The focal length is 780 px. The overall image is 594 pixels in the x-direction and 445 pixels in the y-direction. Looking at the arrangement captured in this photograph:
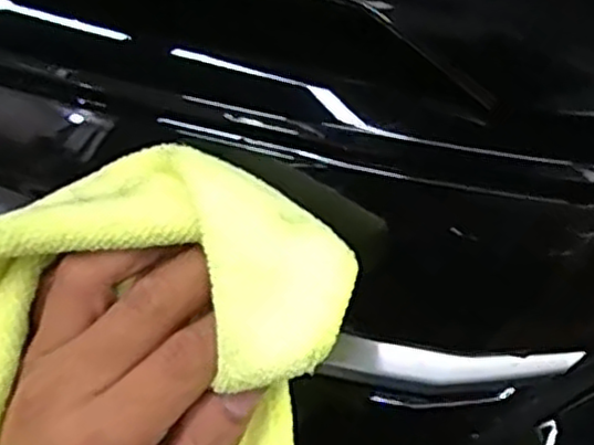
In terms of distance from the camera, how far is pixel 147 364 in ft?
0.85

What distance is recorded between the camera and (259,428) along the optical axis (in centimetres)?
28.2

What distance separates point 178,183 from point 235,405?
0.08 metres

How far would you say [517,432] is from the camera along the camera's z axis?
28.8cm

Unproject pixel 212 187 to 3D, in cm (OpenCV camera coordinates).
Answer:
(-2.6, -1.2, 25.8)

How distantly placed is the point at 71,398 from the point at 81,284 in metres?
0.04

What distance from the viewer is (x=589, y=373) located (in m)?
0.28

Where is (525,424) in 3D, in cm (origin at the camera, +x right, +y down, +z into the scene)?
(8.7, 7.6, 28.8)

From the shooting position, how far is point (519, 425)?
28.8 cm

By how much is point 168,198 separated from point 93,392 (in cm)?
6.6

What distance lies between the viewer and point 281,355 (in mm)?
243

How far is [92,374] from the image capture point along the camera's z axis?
25.9 centimetres

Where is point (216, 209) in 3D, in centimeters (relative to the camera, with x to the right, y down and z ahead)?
(-2.5, -0.5, 25.2)

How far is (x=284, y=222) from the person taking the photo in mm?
252

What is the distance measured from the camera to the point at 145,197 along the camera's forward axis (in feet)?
0.87
